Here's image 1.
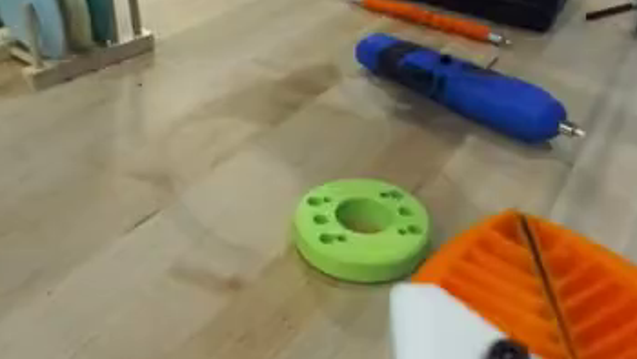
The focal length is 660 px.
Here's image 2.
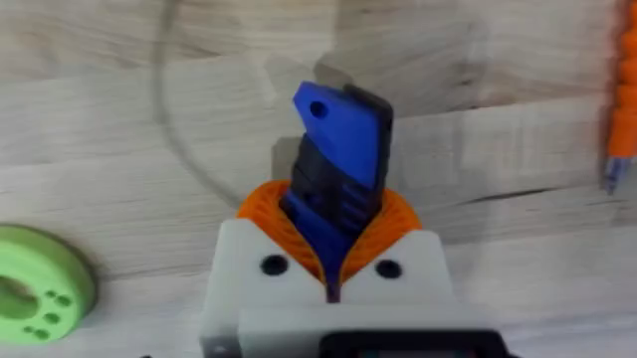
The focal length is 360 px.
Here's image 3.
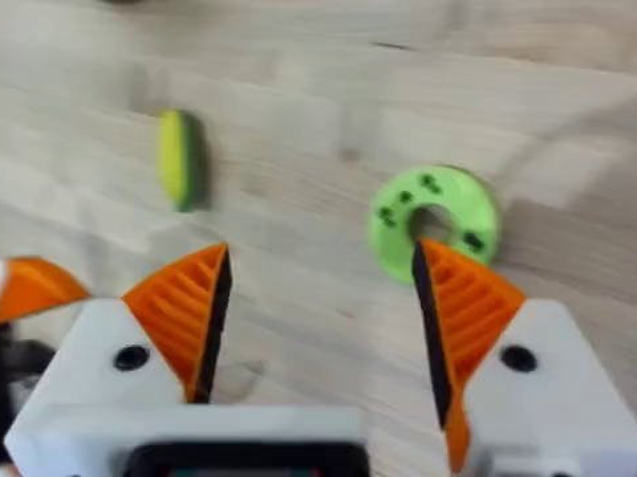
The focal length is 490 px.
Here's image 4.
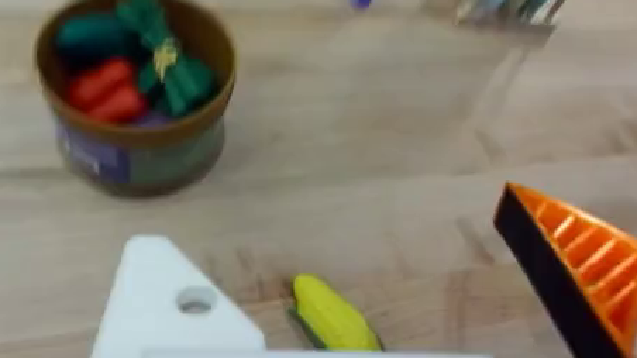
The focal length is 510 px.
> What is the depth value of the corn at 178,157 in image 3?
0.418m.
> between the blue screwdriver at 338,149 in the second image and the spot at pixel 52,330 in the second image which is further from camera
The spot at pixel 52,330 in the second image.
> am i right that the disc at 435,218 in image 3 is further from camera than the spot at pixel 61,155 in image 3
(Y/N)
N.
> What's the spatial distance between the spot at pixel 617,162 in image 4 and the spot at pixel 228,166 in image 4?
0.395m.
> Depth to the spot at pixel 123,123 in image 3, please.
0.479m.
